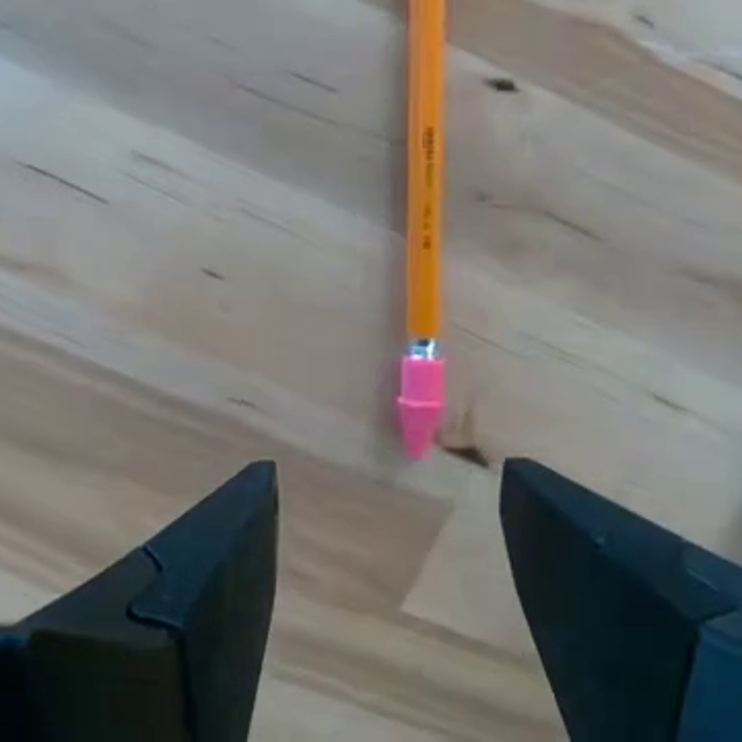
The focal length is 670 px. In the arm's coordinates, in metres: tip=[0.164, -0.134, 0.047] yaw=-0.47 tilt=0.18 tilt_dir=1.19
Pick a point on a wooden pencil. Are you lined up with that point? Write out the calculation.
Wooden pencil: at (421, 207)
Where the gripper would land: (379, 402)
Error right in the picture ≈ 0.009 m
Error up in the picture ≈ 0.048 m
Picture right, in the arm's axes = (cos(yaw), sin(yaw)) = (cos(-0.47), sin(-0.47)) = (0.892, -0.453)
Picture up, in the arm's axes = (-sin(yaw), cos(yaw)) = (0.453, 0.892)
Move = error right × picture right + error up × picture up = 0.009 × (0.892, -0.453) + 0.048 × (0.453, 0.892) = (0.030, 0.039) m
New position = tip + move = (0.164, -0.134) + (0.030, 0.039) = (0.194, -0.095) m
Length of the move = √(0.030² + 0.039²) = 0.049 m
Lined up (within 0.02 m)? 0.049 ≥ 0.02, so no
